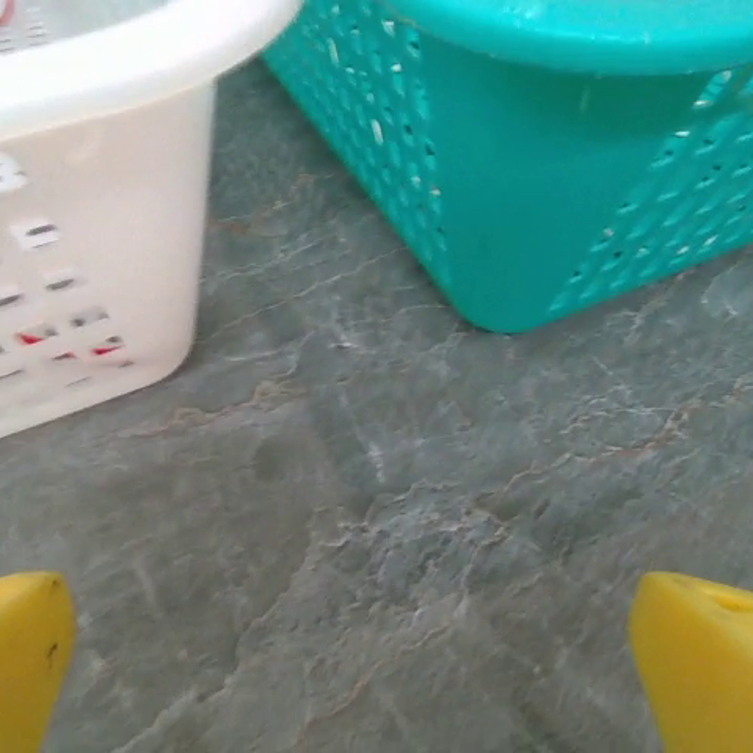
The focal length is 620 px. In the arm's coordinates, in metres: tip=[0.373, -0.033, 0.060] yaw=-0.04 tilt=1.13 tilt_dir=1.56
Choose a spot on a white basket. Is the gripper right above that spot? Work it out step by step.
White basket: at (24, 187)
Spot straight below the gripper: (363, 670)
Error right in the picture ≈ -0.046 m
Error up in the picture ≈ 0.044 m
Picture right, in the arm's axes = (cos(yaw), sin(yaw)) = (cos(-0.04), sin(-0.04)) = (0.999, -0.040)
Picture up, in the arm's axes = (-sin(yaw), cos(yaw)) = (0.040, 0.999)
Move = error right × picture right + error up × picture up = -0.046 × (0.999, -0.040) + 0.044 × (0.040, 0.999) = (-0.044, 0.046) m
New position = tip + move = (0.373, -0.033) + (-0.044, 0.046) = (0.329, 0.013) m
Distance to move = √((-0.044)² + 0.046²) = 0.064 m
Lined up (within 0.02 m)? 0.064 ≥ 0.02, so no
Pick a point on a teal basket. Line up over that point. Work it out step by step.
Teal basket: at (560, 152)
Spot straight below the gripper: (363, 670)
Error right in the picture ≈ 0.037 m
Error up in the picture ≈ 0.063 m
Picture right, in the arm's axes = (cos(yaw), sin(yaw)) = (cos(-0.04), sin(-0.04)) = (0.999, -0.040)
Picture up, in the arm's axes = (-sin(yaw), cos(yaw)) = (0.040, 0.999)
Move = error right × picture right + error up × picture up = 0.037 × (0.999, -0.040) + 0.063 × (0.040, 0.999) = (0.039, 0.061) m
New position = tip + move = (0.373, -0.033) + (0.039, 0.061) = (0.412, 0.028) m
Distance to move = √(0.039² + 0.061²) = 0.072 m
Lined up to begin with (within 0.02 m)? 0.072 ≥ 0.02, so no
